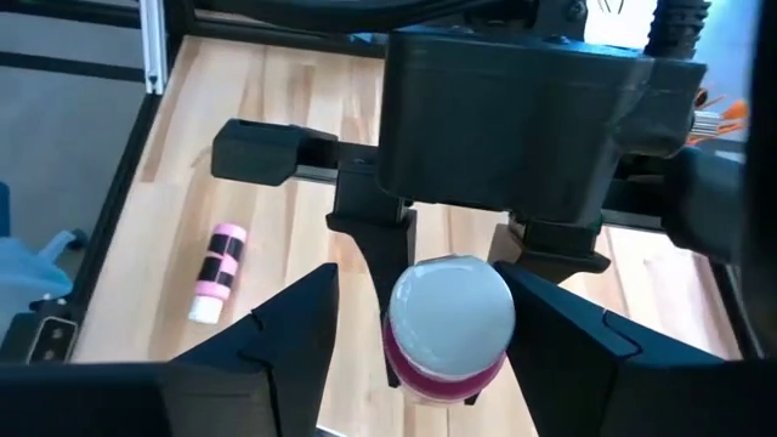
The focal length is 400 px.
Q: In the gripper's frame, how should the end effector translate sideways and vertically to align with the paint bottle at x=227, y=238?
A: You'd move 6.9 in to the left and 4.3 in down.
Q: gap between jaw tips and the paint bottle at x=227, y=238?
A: It's 13.5 in.
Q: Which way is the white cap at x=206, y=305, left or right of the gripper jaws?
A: For the white cap at x=206, y=305, it's left.
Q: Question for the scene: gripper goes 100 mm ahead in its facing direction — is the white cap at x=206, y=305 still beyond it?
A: yes
